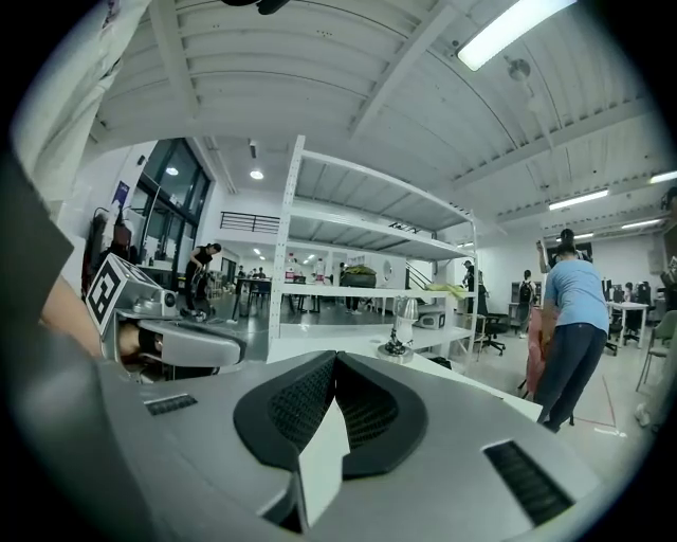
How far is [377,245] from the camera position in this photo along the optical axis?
1480 millimetres

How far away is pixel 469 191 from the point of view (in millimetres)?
2269

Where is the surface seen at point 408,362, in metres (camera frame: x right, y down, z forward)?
(0.264, 0.346, 0.523)

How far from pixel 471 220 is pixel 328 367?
2095mm

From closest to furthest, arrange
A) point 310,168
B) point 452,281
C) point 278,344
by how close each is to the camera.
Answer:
point 278,344 < point 310,168 < point 452,281

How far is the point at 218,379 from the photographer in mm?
55

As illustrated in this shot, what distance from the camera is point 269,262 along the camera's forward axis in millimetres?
6137

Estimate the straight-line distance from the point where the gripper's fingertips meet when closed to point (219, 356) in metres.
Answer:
0.113

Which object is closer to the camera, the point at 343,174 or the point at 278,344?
the point at 278,344

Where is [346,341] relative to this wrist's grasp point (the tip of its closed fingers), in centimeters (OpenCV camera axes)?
(4.8, 30.5, 65.9)

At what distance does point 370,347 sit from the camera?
68.8cm

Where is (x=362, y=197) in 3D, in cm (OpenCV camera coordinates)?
(21.8, -66.2, 137.1)

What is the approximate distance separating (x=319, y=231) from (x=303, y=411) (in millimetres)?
1183

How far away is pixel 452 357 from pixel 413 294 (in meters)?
1.854

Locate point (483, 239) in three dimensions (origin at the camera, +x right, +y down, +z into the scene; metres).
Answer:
(4.283, -0.898, 3.704)

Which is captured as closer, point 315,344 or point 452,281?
point 315,344

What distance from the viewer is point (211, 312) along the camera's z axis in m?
2.380

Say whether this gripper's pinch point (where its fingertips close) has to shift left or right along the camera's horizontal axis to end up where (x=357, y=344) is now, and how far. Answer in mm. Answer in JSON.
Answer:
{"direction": "right", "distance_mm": 97}

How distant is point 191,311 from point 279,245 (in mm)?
2556

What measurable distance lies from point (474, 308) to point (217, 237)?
25.845 ft

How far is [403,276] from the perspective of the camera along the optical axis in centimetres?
379.7

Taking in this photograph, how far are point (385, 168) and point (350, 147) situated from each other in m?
0.658

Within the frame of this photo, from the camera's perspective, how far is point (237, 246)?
19.297 ft

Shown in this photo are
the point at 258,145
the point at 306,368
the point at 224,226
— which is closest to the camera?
the point at 306,368

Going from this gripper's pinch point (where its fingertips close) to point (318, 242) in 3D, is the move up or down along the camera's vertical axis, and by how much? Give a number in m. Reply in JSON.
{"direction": "up", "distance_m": 0.310}

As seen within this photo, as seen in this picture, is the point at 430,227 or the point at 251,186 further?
the point at 251,186

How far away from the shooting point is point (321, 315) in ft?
11.080
